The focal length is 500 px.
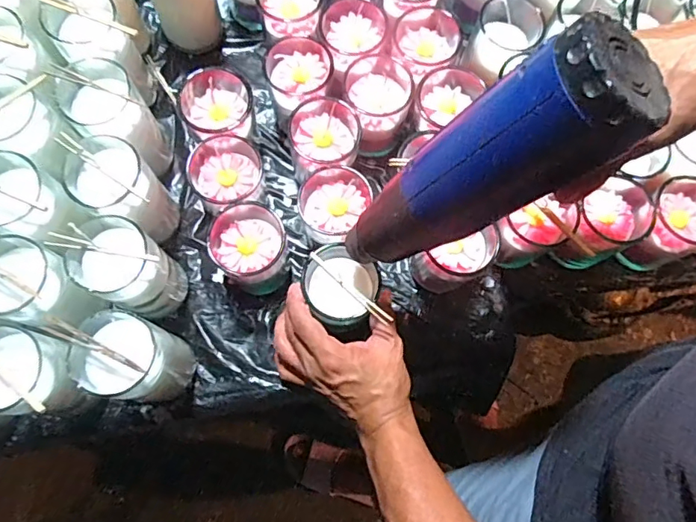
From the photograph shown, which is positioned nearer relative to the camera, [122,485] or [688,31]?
[688,31]

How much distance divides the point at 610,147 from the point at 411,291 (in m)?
0.31

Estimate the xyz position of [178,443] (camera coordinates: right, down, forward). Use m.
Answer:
(-0.393, 0.424, 1.172)

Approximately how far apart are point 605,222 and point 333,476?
861 mm

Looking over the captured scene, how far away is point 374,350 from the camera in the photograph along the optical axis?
0.45 metres

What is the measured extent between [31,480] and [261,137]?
95.4 centimetres

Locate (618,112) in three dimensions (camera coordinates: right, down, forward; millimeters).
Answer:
(127, -70, 237)

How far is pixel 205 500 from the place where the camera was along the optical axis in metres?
1.14

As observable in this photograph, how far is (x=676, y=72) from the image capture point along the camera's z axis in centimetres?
28.5

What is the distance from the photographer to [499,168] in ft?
0.95

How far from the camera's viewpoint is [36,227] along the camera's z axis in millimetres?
445

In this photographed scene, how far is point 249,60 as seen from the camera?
0.61 metres

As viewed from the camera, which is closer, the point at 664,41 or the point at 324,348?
the point at 664,41

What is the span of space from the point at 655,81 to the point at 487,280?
31.0cm

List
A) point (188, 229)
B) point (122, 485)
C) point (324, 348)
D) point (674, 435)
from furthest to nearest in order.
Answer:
1. point (122, 485)
2. point (188, 229)
3. point (324, 348)
4. point (674, 435)

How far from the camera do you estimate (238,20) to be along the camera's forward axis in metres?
0.61

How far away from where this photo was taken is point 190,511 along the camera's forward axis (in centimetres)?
112.6

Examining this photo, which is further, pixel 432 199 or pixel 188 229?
pixel 188 229

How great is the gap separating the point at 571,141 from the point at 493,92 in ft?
0.17

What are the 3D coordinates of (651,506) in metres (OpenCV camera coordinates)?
(0.175, 0.142, 0.291)

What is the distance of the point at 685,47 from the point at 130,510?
1242 mm

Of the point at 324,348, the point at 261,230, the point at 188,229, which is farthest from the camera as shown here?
the point at 188,229

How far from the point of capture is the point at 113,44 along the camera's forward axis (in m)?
0.49
